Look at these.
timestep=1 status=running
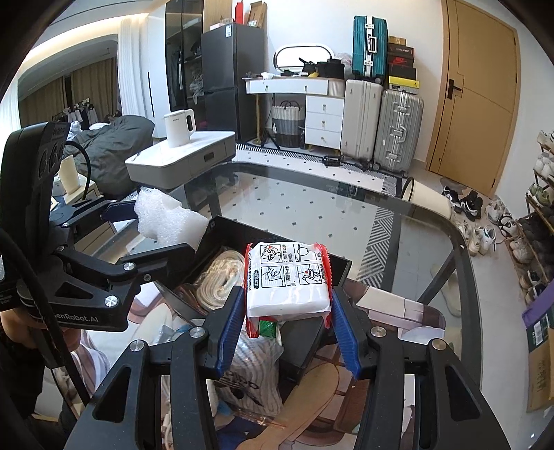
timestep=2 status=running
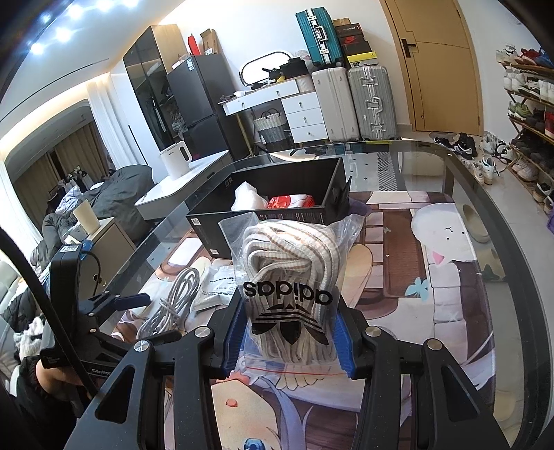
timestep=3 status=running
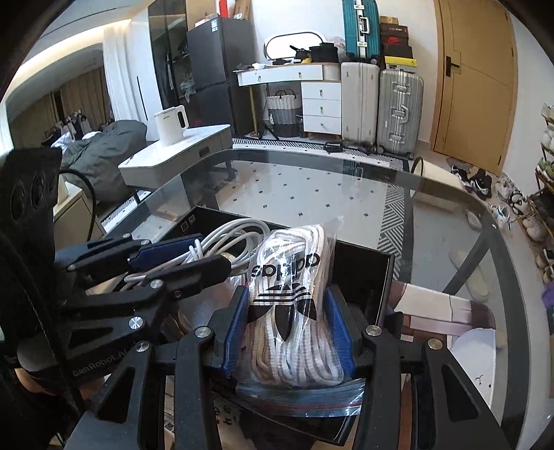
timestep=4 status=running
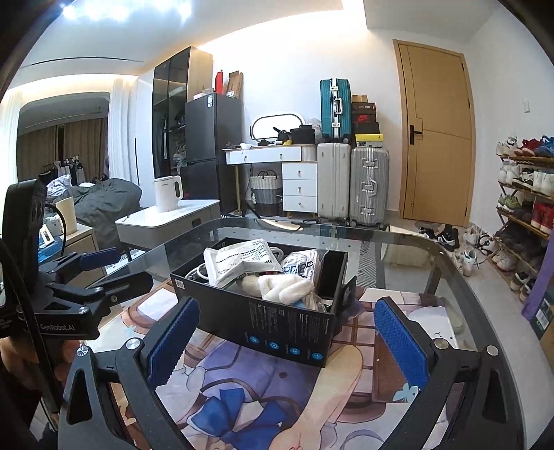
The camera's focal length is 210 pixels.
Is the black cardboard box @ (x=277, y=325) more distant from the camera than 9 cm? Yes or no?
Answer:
yes
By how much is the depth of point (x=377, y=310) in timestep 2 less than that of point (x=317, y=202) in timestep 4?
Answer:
181.0 cm
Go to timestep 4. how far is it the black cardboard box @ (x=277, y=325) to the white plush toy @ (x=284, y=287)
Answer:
approx. 3.5 cm
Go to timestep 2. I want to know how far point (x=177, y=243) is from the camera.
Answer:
approx. 35.2 cm
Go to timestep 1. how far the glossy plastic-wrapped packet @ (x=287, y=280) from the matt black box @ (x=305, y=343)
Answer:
approx. 13.4 cm
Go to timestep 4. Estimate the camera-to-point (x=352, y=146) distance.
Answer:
approx. 173.6 cm
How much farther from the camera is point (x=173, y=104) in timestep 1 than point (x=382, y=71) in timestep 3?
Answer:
108.3 cm
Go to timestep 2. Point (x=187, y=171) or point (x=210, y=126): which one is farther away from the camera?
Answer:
point (x=210, y=126)
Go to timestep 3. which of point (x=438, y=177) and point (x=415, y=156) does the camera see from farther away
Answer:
point (x=415, y=156)
